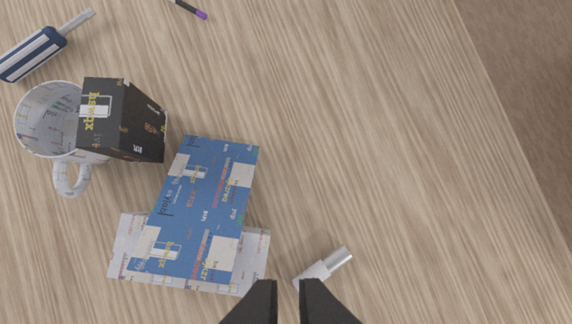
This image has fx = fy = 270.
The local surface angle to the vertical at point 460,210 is 90°.
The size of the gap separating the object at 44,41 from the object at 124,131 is 106 mm.
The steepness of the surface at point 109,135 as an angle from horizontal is 0°.
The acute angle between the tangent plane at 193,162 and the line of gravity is 62°.
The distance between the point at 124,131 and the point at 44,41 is 175 mm.
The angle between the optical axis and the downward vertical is 8°.
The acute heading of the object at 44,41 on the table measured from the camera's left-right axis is 42°.
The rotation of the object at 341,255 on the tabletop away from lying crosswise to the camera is 34°.
